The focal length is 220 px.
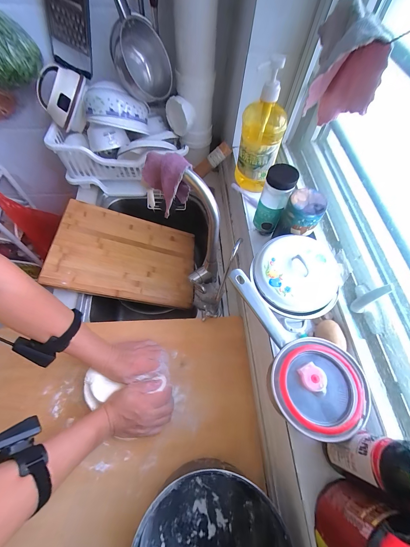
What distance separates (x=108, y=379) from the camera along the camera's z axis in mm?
466

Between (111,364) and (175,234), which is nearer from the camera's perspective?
(111,364)

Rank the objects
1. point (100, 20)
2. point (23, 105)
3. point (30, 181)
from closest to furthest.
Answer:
point (100, 20) → point (23, 105) → point (30, 181)

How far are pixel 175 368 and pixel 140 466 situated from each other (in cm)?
20.7

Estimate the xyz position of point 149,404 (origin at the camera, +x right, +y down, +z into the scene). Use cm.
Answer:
(-11.2, 26.9, 42.6)

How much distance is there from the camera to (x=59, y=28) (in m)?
0.696

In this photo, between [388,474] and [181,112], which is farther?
[181,112]

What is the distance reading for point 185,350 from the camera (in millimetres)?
559

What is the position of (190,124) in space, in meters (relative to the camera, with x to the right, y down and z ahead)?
(-0.050, -0.498, 0.792)

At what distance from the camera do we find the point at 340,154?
679mm

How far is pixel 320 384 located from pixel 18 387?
642 millimetres

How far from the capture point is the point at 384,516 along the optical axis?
8.80 inches

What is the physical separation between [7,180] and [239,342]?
4.178 feet

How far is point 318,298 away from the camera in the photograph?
0.393 m

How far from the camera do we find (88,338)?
1.378 feet

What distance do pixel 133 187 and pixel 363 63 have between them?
716 millimetres

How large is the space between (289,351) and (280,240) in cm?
20.7

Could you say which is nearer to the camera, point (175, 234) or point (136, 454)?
point (136, 454)

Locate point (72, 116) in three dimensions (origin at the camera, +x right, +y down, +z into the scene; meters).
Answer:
(-0.436, -0.506, 0.758)

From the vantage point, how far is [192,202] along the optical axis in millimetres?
847

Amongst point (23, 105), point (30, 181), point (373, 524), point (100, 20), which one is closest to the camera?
point (373, 524)

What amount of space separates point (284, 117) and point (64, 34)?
28.22 inches

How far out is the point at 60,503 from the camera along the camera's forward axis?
390 mm
